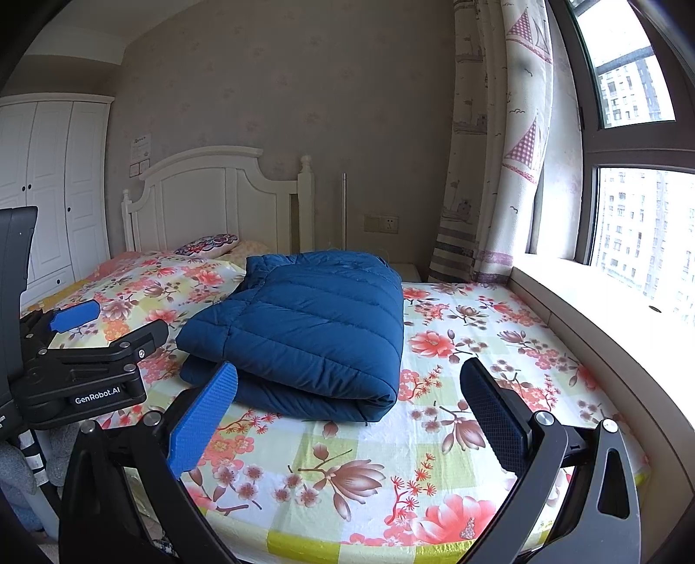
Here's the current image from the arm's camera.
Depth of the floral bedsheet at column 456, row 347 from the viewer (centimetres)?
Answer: Looks like 39.9 centimetres.
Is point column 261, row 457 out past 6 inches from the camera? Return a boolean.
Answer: True
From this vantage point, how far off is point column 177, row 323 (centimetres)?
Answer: Its depth is about 44.8 centimetres.
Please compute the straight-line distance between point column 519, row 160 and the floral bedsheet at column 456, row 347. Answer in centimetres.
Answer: About 48.4 centimetres.
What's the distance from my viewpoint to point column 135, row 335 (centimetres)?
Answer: I'd say 12.5 centimetres.
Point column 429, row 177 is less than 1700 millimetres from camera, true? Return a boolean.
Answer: True
